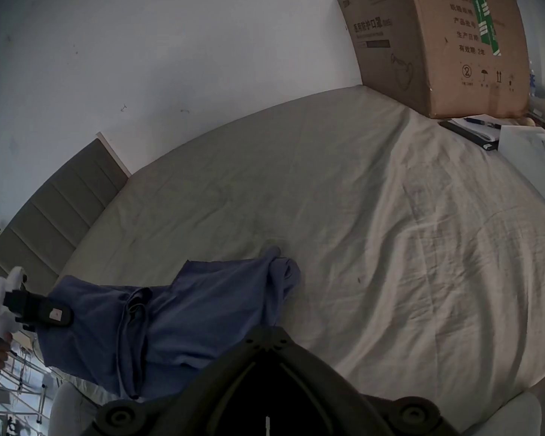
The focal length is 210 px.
What's the camera depth reading for the spot at (171,78)? Use mm. Reply in plain English.
Looks like 874 millimetres.
Tell me: the spot at (265,198) or the spot at (328,336), which is nearer the camera? Reply in plain English.
The spot at (328,336), by the look of it.
What's the distance between the spot at (328,336) and the spot at (302,60)? Use mm. Reply in plain English.
approx 1103 millimetres
At what distance from the camera does the spot at (163,252) appear? Use mm. Reply in plain English.
Roughly 383 millimetres from the viewpoint.
Does the spot at (339,296) sit beyond the 100 millimetres mark from the camera?
Yes.
Please tell me the depth of the spot at (426,169) as seen from the camera. Use mm. Reply in plain English.
Its depth is about 308 millimetres.
Tell me the distance from the viewpoint to the spot at (302,60). Use mm. Reply in plain English.
Approximately 845 millimetres.
